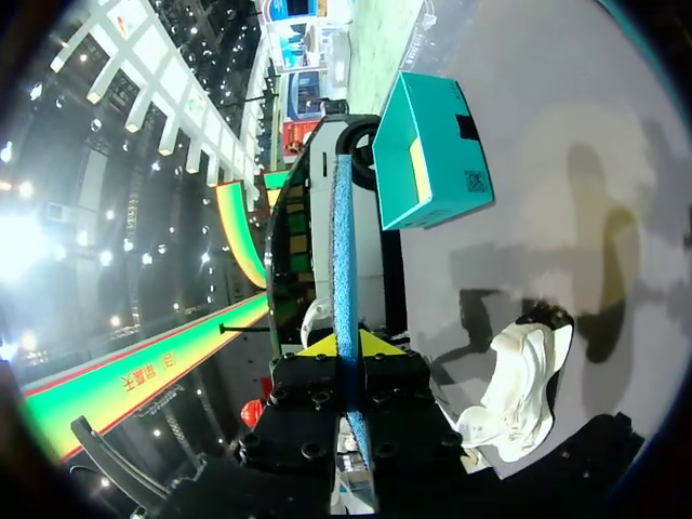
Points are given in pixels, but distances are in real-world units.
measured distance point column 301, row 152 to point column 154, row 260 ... 466 cm
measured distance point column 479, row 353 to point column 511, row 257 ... 24 cm
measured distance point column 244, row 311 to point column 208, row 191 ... 394 cm
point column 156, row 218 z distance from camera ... 415 cm
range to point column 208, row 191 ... 601 cm
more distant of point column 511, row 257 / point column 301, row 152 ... Point column 301, row 152
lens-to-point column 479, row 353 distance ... 43 cm
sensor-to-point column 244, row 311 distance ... 641 cm
